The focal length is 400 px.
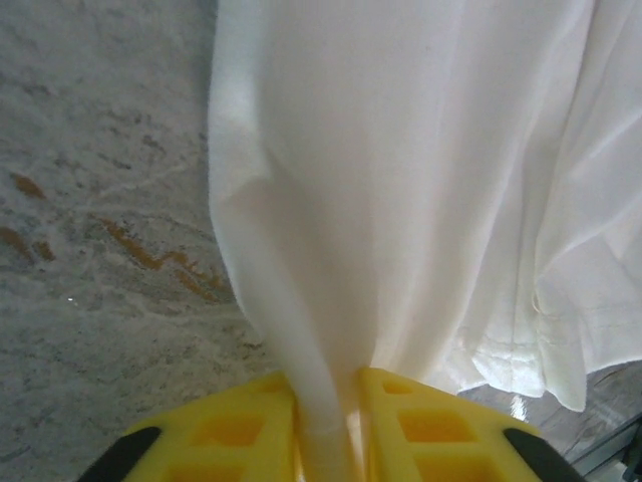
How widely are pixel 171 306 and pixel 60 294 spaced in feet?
0.062

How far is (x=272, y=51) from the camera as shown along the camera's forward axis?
0.223 feet

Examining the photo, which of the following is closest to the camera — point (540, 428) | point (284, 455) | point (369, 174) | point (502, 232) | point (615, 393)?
point (284, 455)

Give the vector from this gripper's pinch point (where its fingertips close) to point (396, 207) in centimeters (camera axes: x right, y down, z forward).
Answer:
(1.6, -4.3, 0.1)

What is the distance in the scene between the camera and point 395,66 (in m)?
0.080

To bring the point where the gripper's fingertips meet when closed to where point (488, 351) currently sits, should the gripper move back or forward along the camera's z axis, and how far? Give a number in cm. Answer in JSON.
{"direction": "forward", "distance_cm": 3.5}

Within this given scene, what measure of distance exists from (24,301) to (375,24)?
79mm

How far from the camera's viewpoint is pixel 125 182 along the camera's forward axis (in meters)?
0.066

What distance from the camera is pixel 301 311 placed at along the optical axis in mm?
85

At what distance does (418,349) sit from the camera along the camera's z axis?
0.370 ft

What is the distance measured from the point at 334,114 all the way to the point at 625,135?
0.360 ft

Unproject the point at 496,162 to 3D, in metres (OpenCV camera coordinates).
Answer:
(0.046, -0.021, 0.105)

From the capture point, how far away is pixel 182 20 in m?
0.061

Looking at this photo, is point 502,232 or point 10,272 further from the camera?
point 502,232

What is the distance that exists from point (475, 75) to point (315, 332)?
71mm

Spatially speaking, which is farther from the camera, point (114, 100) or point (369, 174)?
point (369, 174)

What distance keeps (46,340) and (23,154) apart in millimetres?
33

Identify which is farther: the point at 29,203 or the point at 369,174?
the point at 369,174

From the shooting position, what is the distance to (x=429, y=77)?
8.6cm

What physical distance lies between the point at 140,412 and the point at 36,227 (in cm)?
4.5

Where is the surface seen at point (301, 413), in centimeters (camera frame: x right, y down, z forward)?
(-0.5, 3.8, 8.7)

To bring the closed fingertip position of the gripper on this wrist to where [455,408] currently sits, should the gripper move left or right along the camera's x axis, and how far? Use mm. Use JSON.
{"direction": "right", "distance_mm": 22}

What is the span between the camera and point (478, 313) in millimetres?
124

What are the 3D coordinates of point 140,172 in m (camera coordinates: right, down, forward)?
(-0.031, -0.012, 0.066)

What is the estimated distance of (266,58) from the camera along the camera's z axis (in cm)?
6.8

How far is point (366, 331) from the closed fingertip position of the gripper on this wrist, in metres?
0.016

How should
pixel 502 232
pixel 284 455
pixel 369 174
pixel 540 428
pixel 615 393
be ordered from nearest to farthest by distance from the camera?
pixel 284 455, pixel 369 174, pixel 502 232, pixel 540 428, pixel 615 393
